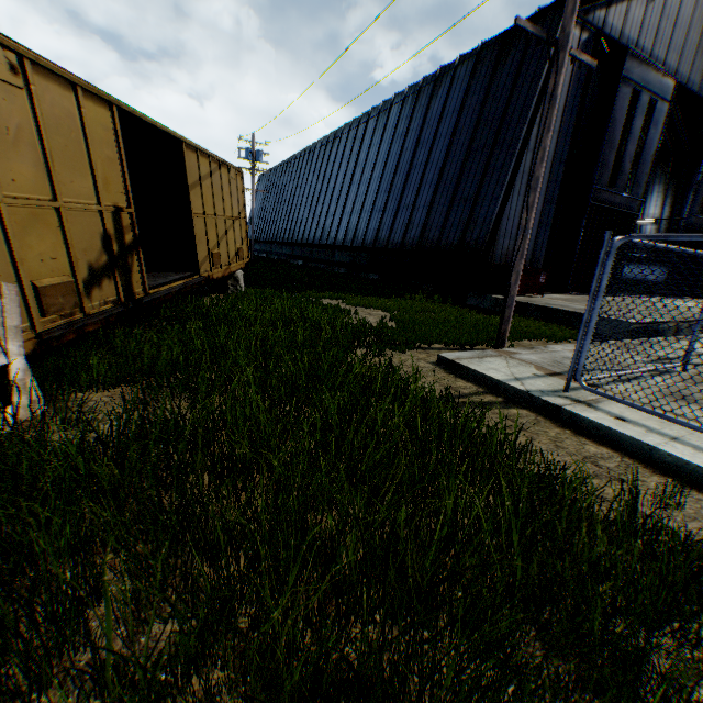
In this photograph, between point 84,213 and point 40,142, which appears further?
point 84,213

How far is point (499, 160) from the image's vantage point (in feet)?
47.2

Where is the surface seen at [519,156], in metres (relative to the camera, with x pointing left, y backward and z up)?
(-6.76, -14.20, 7.87)

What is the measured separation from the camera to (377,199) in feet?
72.7

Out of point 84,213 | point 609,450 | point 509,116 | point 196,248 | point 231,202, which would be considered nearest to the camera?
point 609,450

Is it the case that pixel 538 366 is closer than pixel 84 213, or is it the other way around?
pixel 84 213

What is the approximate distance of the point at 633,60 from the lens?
607 inches

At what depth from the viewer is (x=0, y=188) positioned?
3783 millimetres

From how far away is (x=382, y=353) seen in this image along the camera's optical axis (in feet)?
22.7

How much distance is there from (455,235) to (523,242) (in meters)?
9.15

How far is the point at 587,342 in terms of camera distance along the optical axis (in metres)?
4.76

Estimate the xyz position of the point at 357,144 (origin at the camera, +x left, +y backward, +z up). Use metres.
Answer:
(-0.45, -25.91, 15.26)

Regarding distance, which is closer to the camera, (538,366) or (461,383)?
(461,383)

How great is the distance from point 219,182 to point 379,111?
59.7ft

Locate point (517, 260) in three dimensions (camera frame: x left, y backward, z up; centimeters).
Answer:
(-347, -733, 189)

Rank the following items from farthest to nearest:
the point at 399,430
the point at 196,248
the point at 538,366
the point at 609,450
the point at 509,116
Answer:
1. the point at 509,116
2. the point at 196,248
3. the point at 538,366
4. the point at 609,450
5. the point at 399,430

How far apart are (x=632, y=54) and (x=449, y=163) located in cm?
856

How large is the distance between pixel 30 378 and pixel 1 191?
2083 millimetres

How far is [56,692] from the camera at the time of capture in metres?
1.47

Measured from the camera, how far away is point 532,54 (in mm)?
13859

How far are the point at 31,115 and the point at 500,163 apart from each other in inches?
588

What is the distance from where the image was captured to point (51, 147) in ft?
14.5

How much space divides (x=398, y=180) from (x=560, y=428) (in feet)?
64.0
